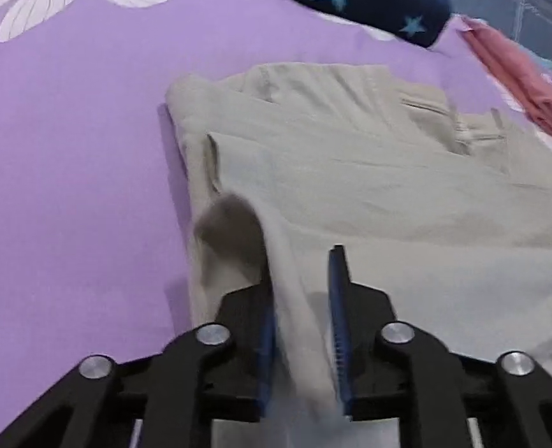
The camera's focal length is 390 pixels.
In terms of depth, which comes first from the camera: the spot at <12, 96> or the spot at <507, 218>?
spot at <12, 96>
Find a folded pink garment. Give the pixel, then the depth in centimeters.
<540, 90>, 38.5 cm
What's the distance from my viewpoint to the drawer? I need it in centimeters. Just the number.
drawer not found
